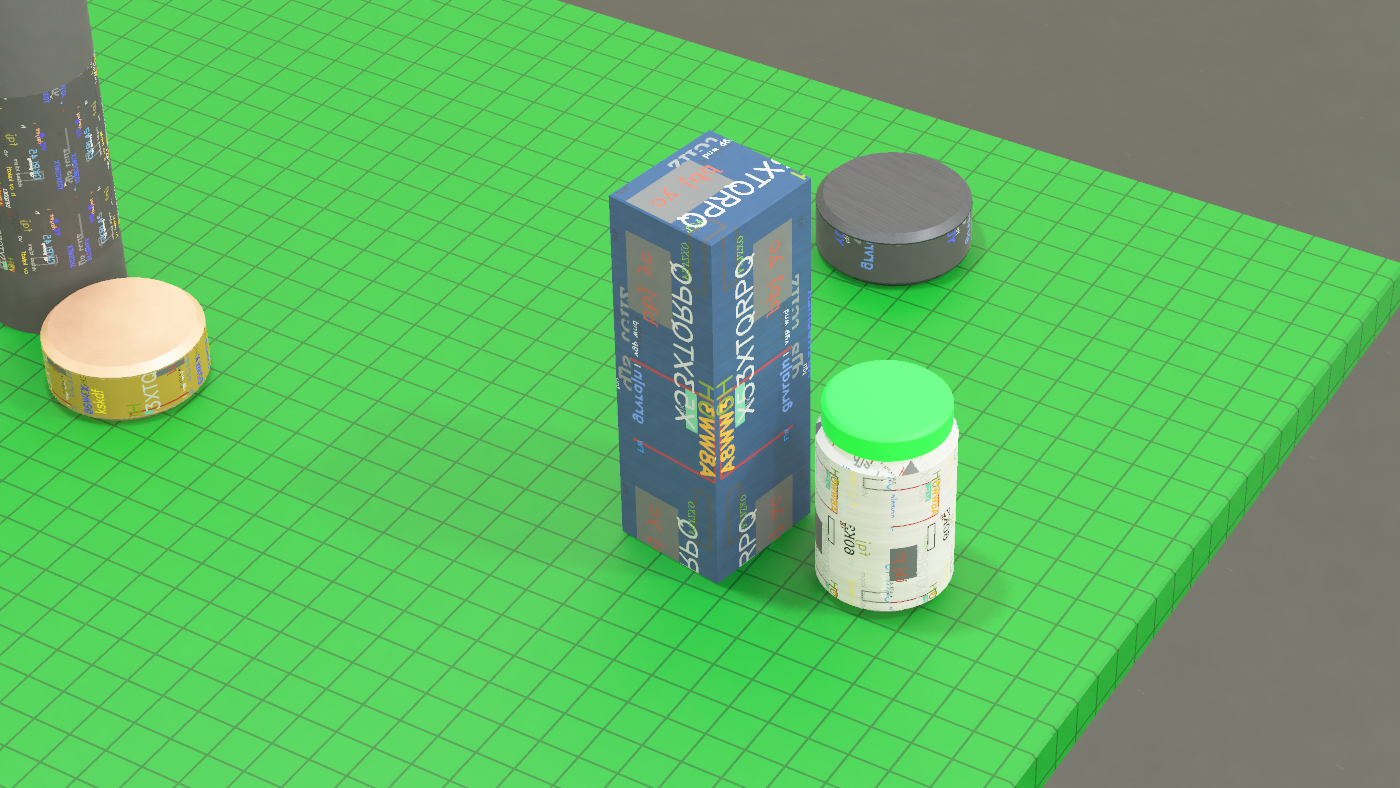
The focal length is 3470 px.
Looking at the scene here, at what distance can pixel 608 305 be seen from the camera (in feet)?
6.098

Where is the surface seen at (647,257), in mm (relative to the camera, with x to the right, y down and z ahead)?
(-24, -63, 1590)

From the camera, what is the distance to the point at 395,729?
1603 mm

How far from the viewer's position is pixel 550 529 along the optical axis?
5.622 feet

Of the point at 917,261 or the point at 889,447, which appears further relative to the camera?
the point at 917,261

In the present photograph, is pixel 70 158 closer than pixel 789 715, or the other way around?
pixel 789 715

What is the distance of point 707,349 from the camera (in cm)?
159.3

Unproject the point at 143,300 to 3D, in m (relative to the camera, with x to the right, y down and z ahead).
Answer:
(-0.290, -0.049, 1.811)

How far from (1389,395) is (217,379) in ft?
5.501

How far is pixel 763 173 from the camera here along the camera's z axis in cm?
159.7

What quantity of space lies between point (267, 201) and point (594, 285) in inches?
8.00

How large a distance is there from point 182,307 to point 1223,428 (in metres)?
0.541

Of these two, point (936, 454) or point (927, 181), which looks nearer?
point (936, 454)

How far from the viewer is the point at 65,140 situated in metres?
1.781

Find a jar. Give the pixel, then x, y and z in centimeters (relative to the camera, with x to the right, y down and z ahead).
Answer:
(885, 486), at (8.6, 4.3, 160.5)

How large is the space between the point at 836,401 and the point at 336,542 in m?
0.269

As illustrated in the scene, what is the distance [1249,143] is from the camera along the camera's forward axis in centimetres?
356.4

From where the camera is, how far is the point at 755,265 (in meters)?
1.589

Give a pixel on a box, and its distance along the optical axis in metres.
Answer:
(713, 352), 1.591 metres
